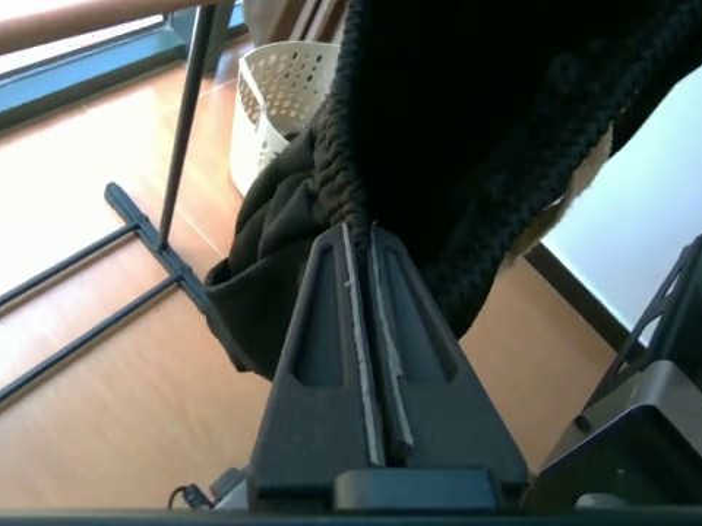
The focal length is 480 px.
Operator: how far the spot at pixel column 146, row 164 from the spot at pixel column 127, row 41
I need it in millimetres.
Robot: Straight-line distance, the spot at pixel column 146, row 164 to the spot at pixel column 127, row 41: 372 mm.
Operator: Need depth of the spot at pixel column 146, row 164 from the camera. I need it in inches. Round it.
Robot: The spot at pixel column 146, row 164 sits 45 in from the camera.
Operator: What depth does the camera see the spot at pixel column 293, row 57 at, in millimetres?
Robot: The distance from the camera to the spot at pixel column 293, row 57 is 1171 mm.
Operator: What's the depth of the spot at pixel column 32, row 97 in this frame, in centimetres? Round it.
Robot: The z-distance from the camera to the spot at pixel column 32, row 97 is 105 cm.
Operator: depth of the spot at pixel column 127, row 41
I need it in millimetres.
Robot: The camera is separated from the spot at pixel column 127, row 41 by 1235 mm.
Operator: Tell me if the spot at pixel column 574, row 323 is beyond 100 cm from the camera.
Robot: yes
